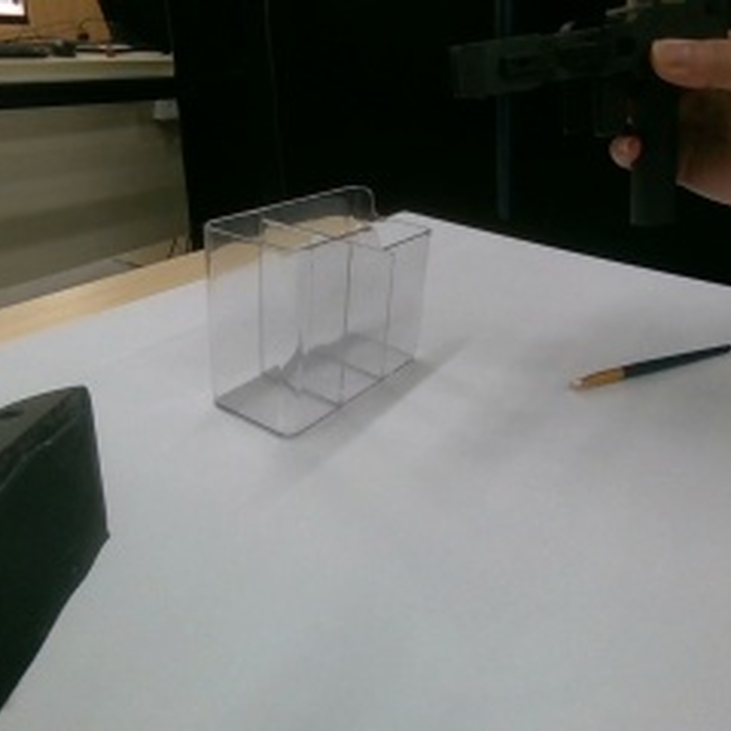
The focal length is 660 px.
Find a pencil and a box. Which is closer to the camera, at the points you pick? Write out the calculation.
Pencil: at (638, 370), depth ≈ 42.0 cm
Box: at (318, 266), depth ≈ 30.6 cm
Comparison: 30.6 < 42.0
Closer: box
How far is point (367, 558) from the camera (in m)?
0.27
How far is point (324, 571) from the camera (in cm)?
25.9
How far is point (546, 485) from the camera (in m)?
0.32
